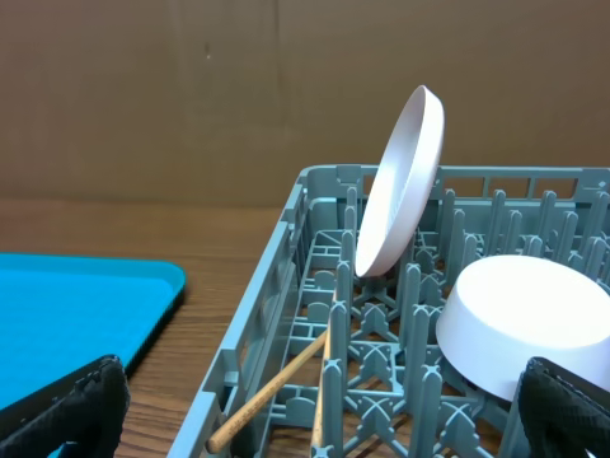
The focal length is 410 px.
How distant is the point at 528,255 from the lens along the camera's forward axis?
0.405 meters

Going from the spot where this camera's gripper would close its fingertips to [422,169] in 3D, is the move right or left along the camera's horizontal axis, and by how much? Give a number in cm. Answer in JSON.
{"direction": "right", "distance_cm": 8.1}

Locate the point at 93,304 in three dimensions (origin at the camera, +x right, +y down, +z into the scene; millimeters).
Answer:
(-219, 79, 435)

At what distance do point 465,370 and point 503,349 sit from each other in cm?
3.1

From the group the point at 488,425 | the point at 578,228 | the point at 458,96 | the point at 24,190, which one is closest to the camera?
the point at 488,425

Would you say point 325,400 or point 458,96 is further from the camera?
point 458,96

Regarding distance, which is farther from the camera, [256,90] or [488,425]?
[256,90]

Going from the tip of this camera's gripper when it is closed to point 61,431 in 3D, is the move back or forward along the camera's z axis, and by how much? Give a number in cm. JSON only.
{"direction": "back", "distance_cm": 2.0}

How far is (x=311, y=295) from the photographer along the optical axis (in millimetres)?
407

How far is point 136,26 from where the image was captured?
0.561 m

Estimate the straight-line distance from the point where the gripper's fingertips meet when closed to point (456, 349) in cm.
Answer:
20.1

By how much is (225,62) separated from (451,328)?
46.1cm

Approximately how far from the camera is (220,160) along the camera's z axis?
632mm

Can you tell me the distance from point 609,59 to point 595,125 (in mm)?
80

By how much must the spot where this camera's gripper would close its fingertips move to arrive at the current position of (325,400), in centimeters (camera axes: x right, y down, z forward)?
(0.7, 5.6, 12.2)

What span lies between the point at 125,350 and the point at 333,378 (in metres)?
0.238

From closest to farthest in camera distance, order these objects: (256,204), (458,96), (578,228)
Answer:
(578,228) → (458,96) → (256,204)

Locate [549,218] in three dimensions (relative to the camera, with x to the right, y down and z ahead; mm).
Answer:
(276, -12, 451)

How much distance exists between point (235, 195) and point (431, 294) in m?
0.368

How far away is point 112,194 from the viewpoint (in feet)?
2.284

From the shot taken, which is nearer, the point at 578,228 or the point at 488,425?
the point at 488,425

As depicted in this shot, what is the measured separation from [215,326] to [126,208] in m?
0.373

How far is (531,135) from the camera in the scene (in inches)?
21.07

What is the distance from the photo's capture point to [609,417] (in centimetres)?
6.4

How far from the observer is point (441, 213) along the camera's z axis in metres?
0.474

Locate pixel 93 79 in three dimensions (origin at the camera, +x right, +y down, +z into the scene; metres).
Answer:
(-0.309, -0.218, 0.611)

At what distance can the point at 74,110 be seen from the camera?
640mm
